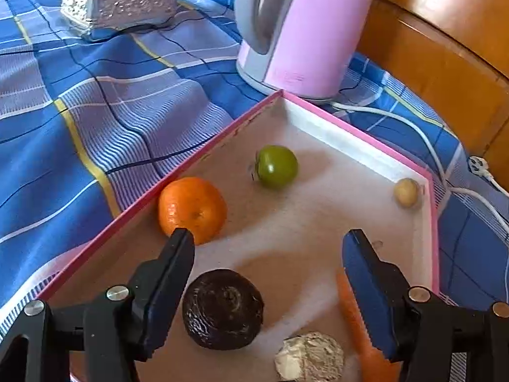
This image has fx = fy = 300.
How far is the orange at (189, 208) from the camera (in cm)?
16.7
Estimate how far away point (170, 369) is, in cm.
11.2
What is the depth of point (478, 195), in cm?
29.9
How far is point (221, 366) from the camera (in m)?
0.123
